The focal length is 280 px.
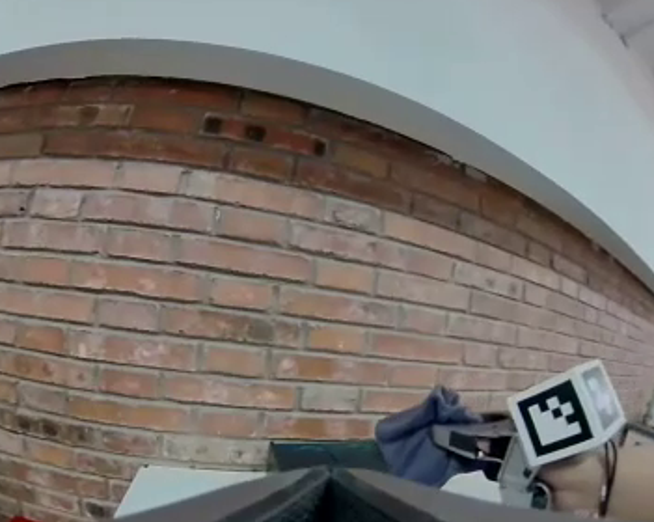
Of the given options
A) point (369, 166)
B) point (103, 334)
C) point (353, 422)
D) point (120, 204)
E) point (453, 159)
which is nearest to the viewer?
point (103, 334)

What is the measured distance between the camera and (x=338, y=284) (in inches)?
20.40

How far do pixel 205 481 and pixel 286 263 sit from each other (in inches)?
16.56

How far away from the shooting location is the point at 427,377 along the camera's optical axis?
1.791ft

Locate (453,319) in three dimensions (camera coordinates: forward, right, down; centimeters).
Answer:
(57.9, 28.1, 12.1)

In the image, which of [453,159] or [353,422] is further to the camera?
[453,159]

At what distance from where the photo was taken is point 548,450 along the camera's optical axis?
15.5 centimetres

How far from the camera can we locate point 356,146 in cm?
56.2

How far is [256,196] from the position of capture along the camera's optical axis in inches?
19.69

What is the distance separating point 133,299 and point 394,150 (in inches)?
22.41

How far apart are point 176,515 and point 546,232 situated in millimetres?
949

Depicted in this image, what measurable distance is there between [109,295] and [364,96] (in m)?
0.539

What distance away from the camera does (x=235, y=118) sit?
0.506 m

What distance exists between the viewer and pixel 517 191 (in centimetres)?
67.7

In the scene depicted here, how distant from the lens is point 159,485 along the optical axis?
331 millimetres

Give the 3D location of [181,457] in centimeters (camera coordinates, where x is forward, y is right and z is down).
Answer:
(39.9, -27.5, 34.8)

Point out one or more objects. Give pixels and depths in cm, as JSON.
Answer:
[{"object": "cloth", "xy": [427, 427], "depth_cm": 29.4}]

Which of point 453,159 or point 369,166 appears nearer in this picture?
point 369,166
